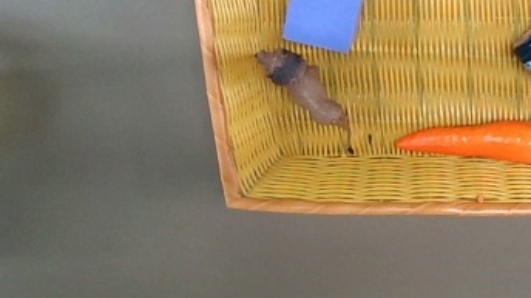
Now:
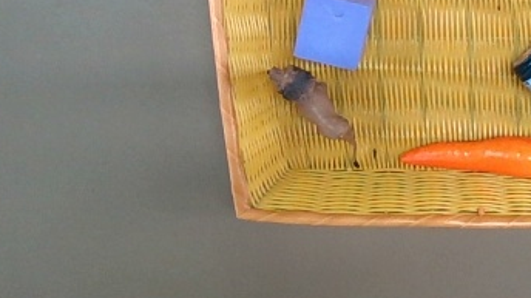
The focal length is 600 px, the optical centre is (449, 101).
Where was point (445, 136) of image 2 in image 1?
[442, 121]
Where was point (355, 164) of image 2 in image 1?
[350, 150]
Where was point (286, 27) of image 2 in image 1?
[275, 7]
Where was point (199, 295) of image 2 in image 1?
[192, 285]
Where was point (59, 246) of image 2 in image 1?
[46, 236]
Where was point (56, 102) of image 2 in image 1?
[38, 88]
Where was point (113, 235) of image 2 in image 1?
[102, 224]
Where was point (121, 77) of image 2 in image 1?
[105, 62]
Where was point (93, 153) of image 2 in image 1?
[78, 141]
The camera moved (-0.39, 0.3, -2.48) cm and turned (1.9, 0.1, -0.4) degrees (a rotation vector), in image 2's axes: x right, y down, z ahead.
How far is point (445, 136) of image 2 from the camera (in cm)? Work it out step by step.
Same point in image 1: (442, 121)
Lens distortion: small
Corrected for the turn = (442, 121) rotated by (-1.9, -0.1, 0.4) degrees = (441, 141)
Parallax in y = 141 - 136 = 5 px, too small to triangulate
Estimated depth ~ 62.0 cm
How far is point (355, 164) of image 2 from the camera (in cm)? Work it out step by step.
Same point in image 1: (350, 150)
Lens distortion: small
Corrected for the turn = (350, 150) rotated by (-1.9, -0.1, 0.4) degrees = (348, 169)
Parallax in x = 348 - 355 = -7 px, too small to triangulate
Estimated depth ~ 62.6 cm
